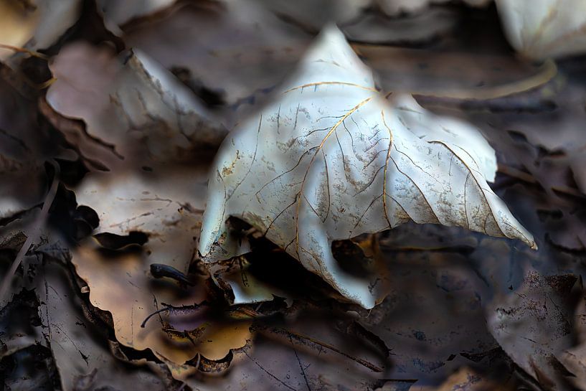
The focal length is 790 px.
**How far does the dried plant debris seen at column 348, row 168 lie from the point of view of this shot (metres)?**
0.178 m

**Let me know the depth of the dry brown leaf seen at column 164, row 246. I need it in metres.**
0.202 m

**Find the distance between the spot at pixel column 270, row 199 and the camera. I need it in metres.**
0.182 m

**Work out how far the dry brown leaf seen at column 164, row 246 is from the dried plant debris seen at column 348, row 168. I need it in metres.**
0.055 m

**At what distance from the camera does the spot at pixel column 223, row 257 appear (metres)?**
0.190 m

